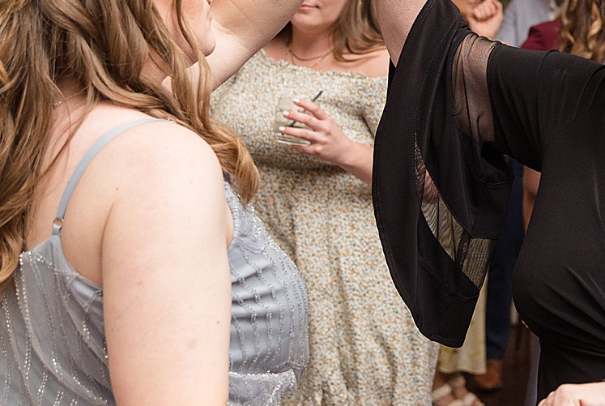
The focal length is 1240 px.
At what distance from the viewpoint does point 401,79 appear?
1833 millimetres

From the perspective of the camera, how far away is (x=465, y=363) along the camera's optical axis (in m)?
5.09

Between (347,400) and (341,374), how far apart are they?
0.06 metres

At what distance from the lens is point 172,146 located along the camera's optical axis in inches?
48.8

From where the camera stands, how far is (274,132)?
2.74 meters

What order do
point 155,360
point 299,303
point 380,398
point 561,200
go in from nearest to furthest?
1. point 155,360
2. point 299,303
3. point 561,200
4. point 380,398

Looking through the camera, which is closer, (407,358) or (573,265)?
(573,265)

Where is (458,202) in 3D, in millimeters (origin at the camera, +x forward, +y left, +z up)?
(1841, -234, 1)

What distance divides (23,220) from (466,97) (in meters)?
0.75

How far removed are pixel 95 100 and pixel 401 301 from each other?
154 centimetres

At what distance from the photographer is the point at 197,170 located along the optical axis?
1.22 meters

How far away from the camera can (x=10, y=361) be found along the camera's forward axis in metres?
1.43

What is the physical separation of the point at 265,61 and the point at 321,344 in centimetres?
66

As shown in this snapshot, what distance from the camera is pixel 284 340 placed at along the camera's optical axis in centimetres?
141

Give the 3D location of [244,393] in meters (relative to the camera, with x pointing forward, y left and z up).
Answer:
(1.38, 0.06, -0.21)

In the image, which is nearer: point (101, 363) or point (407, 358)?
point (101, 363)

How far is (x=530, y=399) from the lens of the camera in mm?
3341

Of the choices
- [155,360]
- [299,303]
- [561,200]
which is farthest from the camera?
[561,200]

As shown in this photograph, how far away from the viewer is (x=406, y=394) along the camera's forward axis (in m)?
2.75

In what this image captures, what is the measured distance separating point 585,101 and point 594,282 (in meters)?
0.29

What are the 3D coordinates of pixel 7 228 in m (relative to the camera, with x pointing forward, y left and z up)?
(1.35, 0.31, -0.03)

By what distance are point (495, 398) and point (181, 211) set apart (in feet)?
13.3

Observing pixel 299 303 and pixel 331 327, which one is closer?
pixel 299 303
